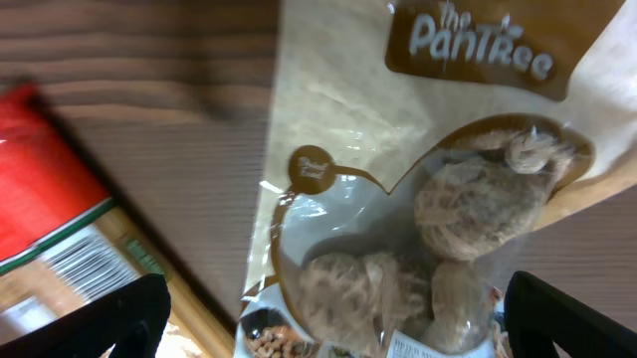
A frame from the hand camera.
In the photo, the barcode label located at (85,262) is found to the left of the gripper.
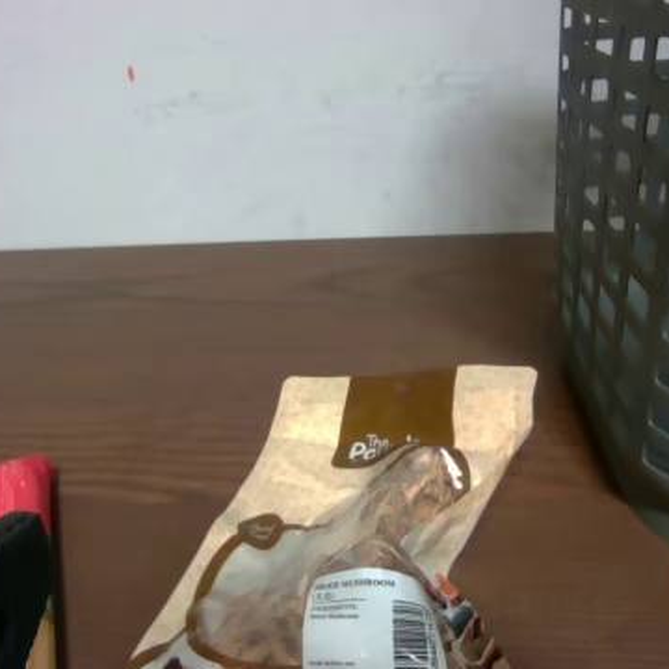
In the photo, the barcode label located at (407,619) is found to the right of the gripper.
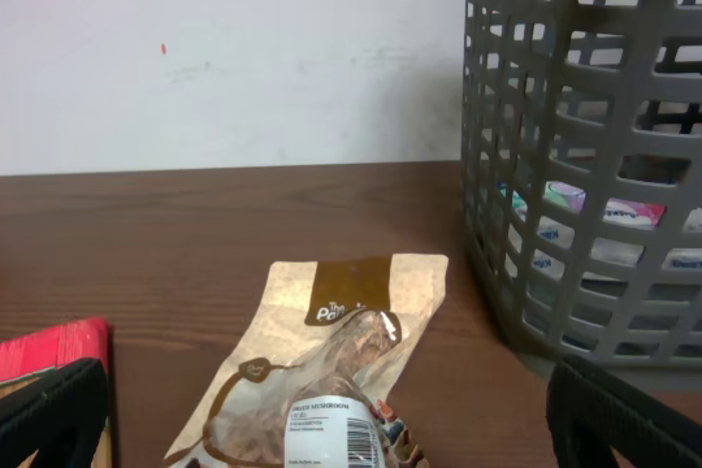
In the photo, the barcode label located at (363,437) is found to the right of the gripper.
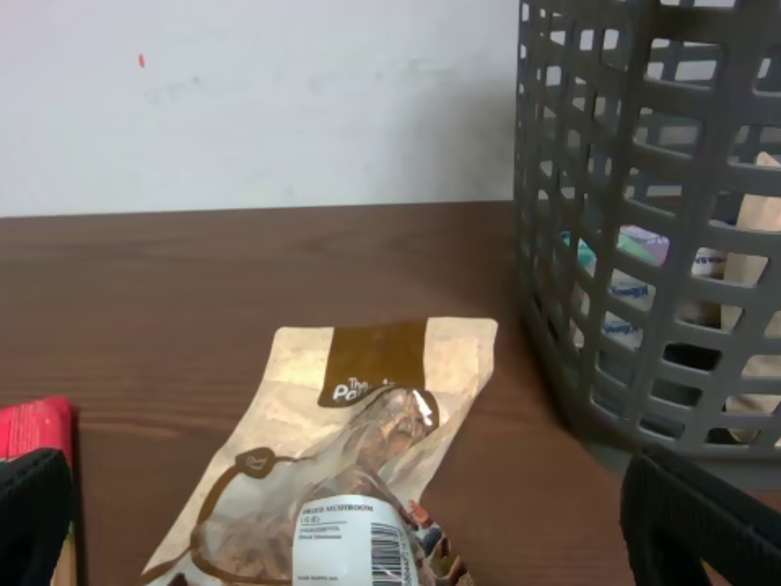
In the photo, the barcode label located at (388,560) is found to the right of the gripper.
